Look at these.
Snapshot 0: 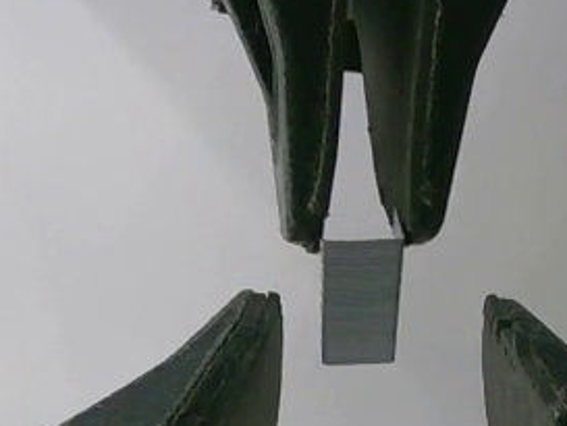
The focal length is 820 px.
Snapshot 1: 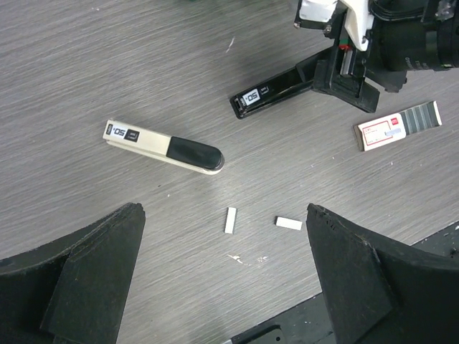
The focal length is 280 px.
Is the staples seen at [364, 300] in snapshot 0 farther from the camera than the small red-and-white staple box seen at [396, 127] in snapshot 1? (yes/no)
No.
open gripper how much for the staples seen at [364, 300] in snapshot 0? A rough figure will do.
Around 12 mm.
